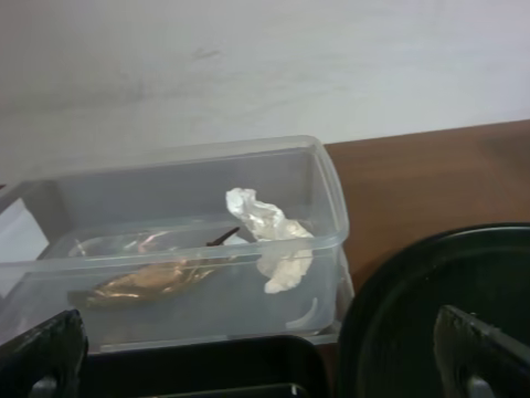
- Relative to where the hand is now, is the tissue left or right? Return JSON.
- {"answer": "right"}
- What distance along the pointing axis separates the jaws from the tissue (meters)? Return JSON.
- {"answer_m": 0.130}
